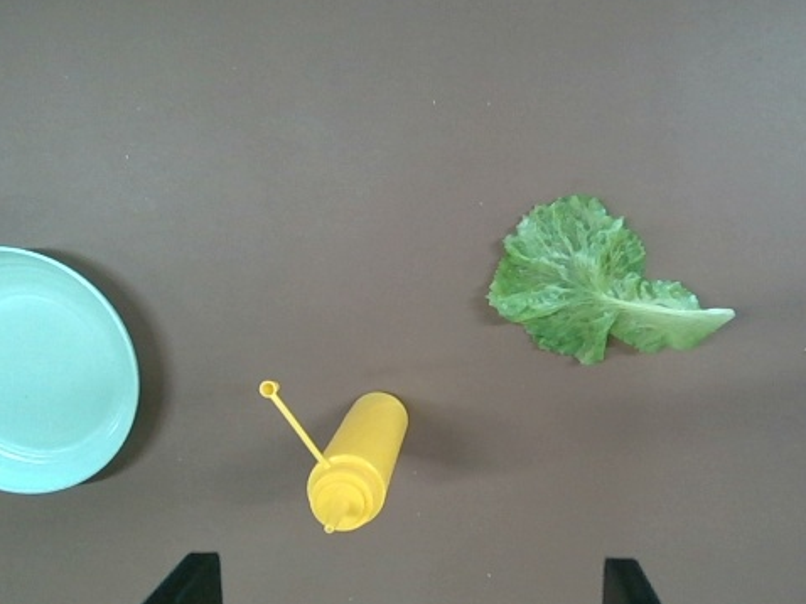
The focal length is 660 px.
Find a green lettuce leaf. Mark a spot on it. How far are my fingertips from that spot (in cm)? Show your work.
Where the fingertips would meet: pixel (418, 573), depth ~ 16.4 cm
Green lettuce leaf: pixel (570, 282), depth ~ 48.6 cm
Ahead = object depth - fingertip depth = 48.6 - 16.4 = 32.2 cm
Right of the fingertips ~ 9.2 cm
Down from the fingertips ~ -9.9 cm
Total distance = sqrt(ahead**2 + right**2 + down**2) = sqrt(32.2**2 + 9.2**2 + (-9.9)**2) = 34.9 cm
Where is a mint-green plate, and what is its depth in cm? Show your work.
Position in the image: (27, 366)
Edges: (28, 252), (28, 491)
Size in the image = 491 - 252 = 239 px
Physical size ~ 19.6 cm
Depth = focal length * physical size / size in the image = 660 * 19.6 / 239 = 54.1 cm
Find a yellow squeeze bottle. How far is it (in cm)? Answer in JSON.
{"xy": [353, 471], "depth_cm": 38.5}
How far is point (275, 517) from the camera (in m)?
0.551
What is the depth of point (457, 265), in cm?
50.4
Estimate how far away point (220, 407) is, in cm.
53.3
